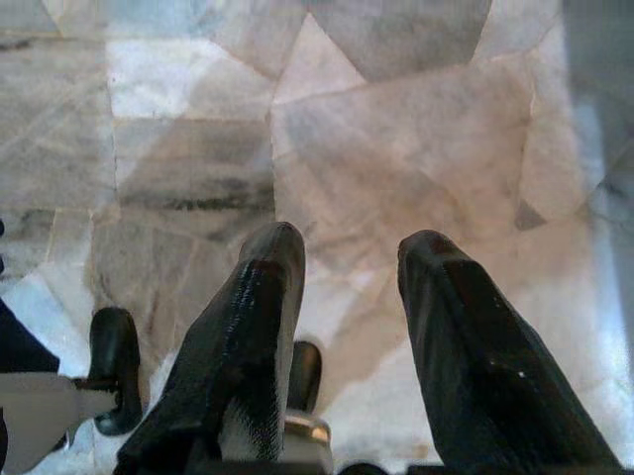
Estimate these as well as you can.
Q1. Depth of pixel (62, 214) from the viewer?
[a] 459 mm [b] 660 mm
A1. b

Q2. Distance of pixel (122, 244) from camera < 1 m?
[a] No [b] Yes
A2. b

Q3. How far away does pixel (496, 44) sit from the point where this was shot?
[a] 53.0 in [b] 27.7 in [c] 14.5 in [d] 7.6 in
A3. b

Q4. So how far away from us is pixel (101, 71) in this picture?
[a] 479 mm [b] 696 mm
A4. b

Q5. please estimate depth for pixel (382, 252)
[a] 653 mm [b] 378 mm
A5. a

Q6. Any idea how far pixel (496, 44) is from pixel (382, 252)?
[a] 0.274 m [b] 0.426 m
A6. b

